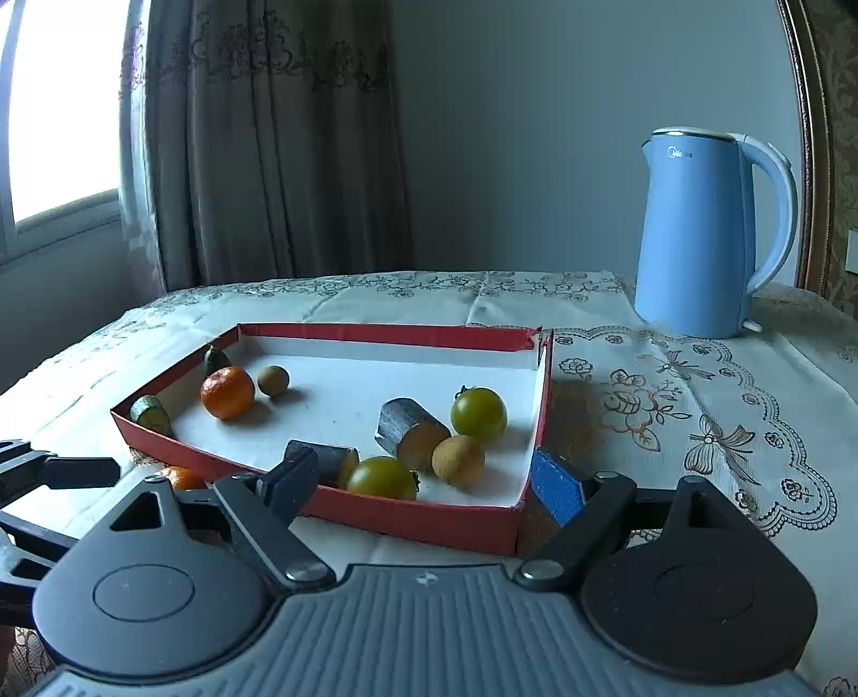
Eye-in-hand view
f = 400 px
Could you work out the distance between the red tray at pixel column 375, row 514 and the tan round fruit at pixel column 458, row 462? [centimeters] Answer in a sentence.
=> The actual distance between the red tray at pixel column 375, row 514 and the tan round fruit at pixel column 458, row 462 is close to 5.5 centimeters.
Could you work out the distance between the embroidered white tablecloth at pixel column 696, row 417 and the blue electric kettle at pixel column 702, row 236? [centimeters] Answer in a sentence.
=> The actual distance between the embroidered white tablecloth at pixel column 696, row 417 and the blue electric kettle at pixel column 702, row 236 is close to 22.0 centimeters.
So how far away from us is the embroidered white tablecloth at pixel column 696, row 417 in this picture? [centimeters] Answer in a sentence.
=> Relative to the camera, the embroidered white tablecloth at pixel column 696, row 417 sits at a depth of 24.4 centimeters.
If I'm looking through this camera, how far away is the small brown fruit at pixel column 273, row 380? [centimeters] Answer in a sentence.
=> Measured from the camera, the small brown fruit at pixel column 273, row 380 is 31.5 centimeters away.
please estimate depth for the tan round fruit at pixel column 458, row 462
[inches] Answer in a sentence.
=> The tan round fruit at pixel column 458, row 462 is at a depth of 8.3 inches.
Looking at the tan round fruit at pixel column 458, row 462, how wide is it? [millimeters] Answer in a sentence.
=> The width across the tan round fruit at pixel column 458, row 462 works out to 29 millimeters.
